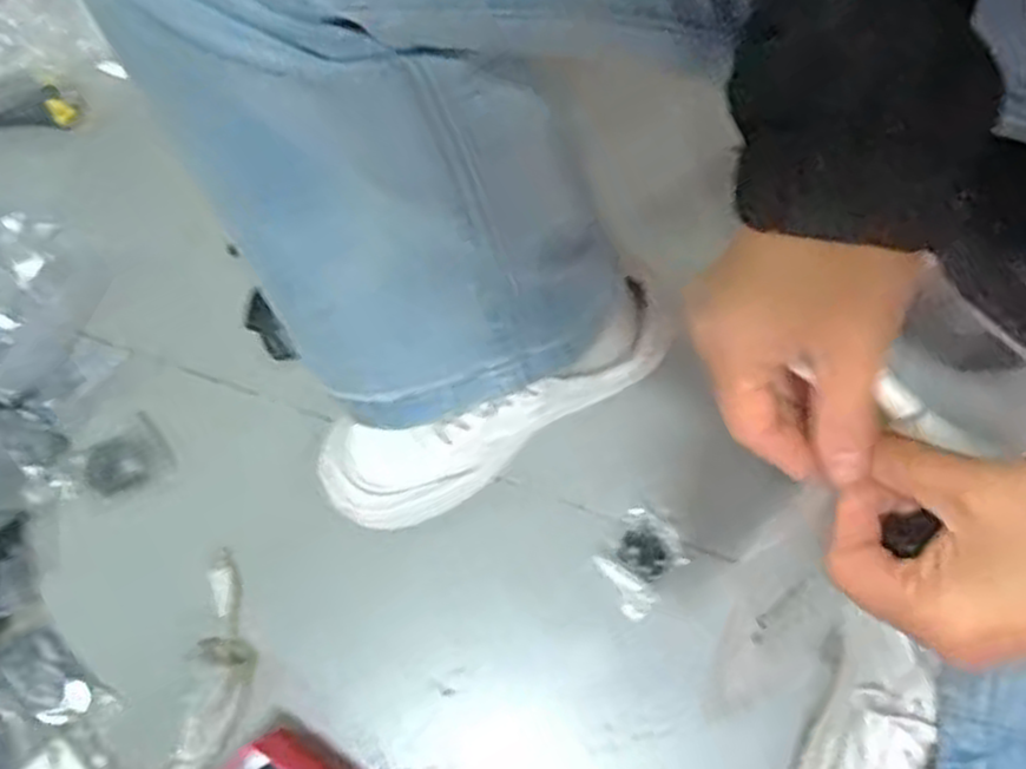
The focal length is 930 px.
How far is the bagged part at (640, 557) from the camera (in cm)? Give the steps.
Edges: (679, 536), (620, 611)
True span ≈ 6.1 cm
Span in pixels = √((679 − 620)² + (611 − 536)²) = 95 px
Distance = focal length × true span ÷ span in pixels = 930 × 6.1 ÷ 95 = 59.7 cm
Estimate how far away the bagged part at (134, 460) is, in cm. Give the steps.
Edges: (87, 488), (162, 434)
True span ≈ 6.1 cm
Span in pixels = √((162 − 87)² + (488 − 434)²) = 92 px
Distance = focal length × true span ÷ span in pixels = 930 × 6.1 ÷ 92 = 61.7 cm
